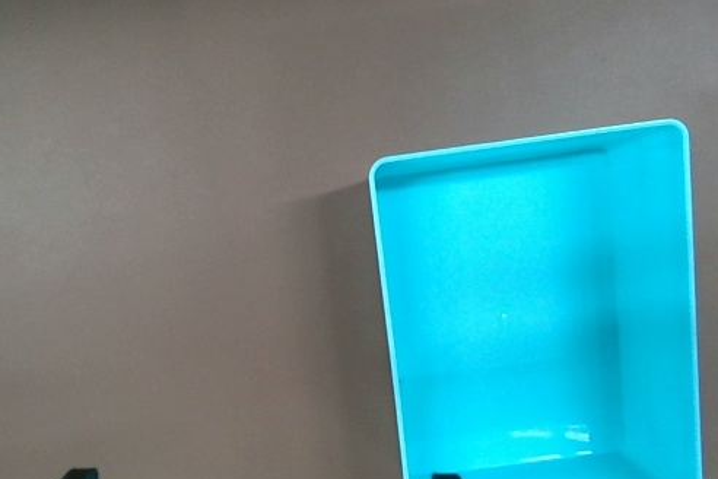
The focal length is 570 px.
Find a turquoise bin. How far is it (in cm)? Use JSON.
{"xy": [534, 256], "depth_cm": 53.8}
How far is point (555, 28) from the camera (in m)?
0.513
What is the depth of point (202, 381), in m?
0.563
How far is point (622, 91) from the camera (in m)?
0.518
